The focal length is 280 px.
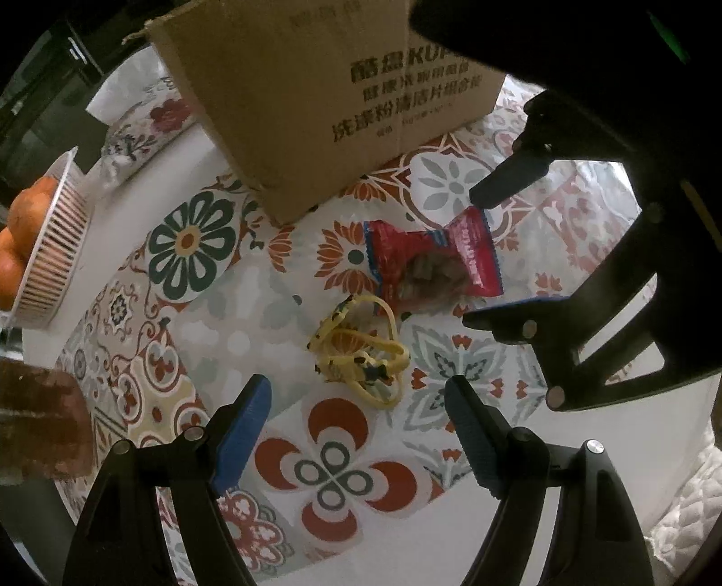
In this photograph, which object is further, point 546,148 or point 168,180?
point 168,180

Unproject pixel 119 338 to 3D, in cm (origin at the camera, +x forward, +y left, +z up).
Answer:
(17.1, 20.3, -2.7)

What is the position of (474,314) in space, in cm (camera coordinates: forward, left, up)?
(12.0, -5.4, -0.4)

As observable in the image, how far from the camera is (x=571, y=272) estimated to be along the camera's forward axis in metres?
0.161

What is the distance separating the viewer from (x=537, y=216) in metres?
0.173

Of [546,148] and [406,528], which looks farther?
[406,528]

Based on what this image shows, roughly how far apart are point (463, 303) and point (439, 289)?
0.022 meters

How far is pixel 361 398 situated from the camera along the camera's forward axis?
0.500 feet

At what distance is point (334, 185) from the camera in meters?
0.171

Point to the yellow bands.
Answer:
[361, 350]

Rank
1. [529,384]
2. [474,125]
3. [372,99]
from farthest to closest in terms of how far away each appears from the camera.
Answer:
[474,125] → [529,384] → [372,99]

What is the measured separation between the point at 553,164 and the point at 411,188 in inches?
5.99

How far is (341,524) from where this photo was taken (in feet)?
0.435

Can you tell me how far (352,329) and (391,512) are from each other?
115 millimetres

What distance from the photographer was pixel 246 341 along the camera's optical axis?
16.4 cm

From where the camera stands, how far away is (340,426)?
0.149 meters

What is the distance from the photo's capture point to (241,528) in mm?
133

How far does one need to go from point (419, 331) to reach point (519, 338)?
0.226ft
